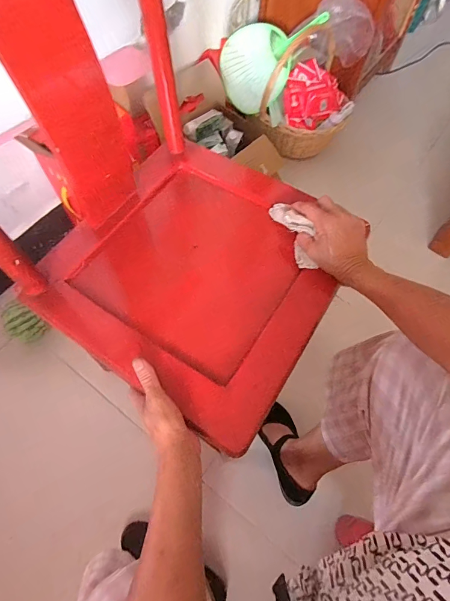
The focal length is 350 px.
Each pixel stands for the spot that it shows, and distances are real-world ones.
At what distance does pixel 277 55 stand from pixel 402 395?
1.111 metres

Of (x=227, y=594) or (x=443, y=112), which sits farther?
(x=443, y=112)

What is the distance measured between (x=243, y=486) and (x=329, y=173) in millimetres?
998

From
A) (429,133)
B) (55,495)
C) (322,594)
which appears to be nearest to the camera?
(322,594)

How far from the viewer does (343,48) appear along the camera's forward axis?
109.6cm

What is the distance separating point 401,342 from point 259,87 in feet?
3.247

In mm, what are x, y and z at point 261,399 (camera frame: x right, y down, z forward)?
(48, 129, 449)

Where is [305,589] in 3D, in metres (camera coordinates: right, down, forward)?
(0.102, 0.363, 0.434)

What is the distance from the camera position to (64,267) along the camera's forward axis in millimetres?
545

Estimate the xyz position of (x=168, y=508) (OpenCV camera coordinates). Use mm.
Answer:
(-56, 205, 340)

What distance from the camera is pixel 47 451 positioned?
0.860 metres

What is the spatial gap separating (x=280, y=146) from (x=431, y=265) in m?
0.731

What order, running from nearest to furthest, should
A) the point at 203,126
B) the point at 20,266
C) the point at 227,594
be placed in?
the point at 20,266, the point at 227,594, the point at 203,126

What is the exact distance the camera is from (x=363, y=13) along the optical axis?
99.6 cm

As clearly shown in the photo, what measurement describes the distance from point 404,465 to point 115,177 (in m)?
0.570

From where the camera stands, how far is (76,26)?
1.265 ft

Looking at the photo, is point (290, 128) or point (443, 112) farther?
point (443, 112)

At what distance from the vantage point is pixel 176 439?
0.384m

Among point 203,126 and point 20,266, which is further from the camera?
point 203,126

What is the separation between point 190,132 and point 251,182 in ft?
1.766

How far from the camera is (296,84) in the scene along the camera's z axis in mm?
1108

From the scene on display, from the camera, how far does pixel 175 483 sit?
0.356 meters

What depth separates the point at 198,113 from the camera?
3.514 ft
